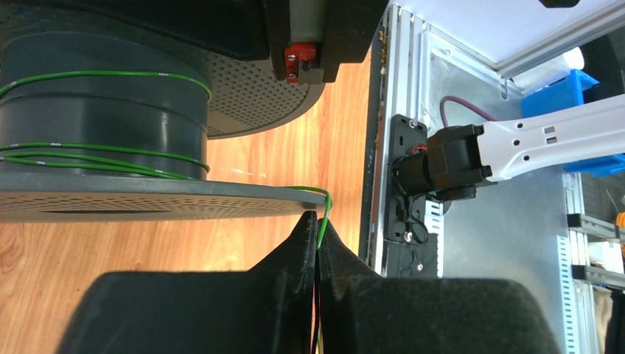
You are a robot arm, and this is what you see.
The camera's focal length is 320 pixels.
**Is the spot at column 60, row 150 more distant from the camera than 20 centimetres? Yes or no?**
No.

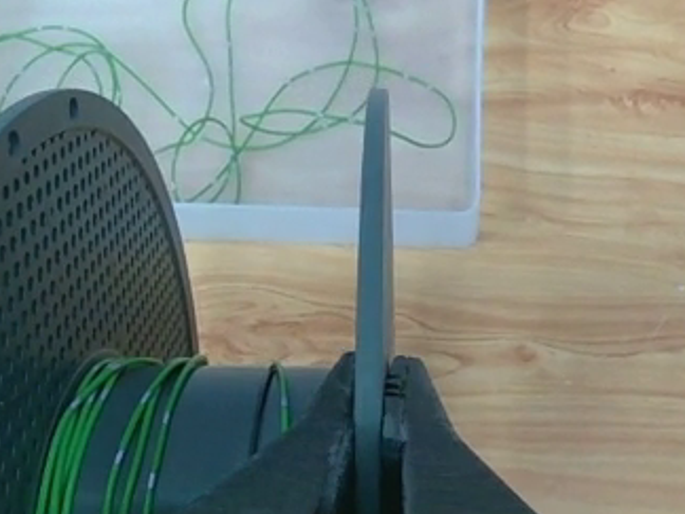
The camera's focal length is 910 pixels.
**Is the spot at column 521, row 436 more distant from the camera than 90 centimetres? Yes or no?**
No.

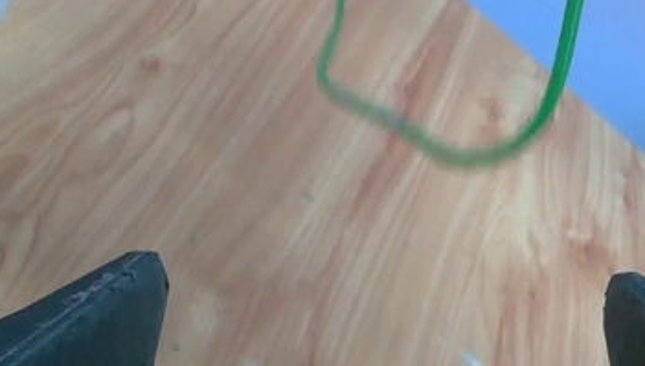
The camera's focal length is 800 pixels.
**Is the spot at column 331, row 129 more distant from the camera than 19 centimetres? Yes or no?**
Yes.

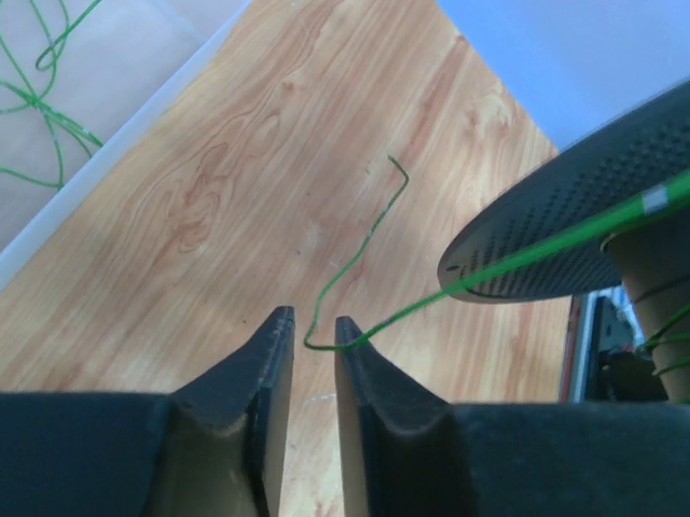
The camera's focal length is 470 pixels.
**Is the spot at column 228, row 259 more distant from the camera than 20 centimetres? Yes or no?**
Yes.

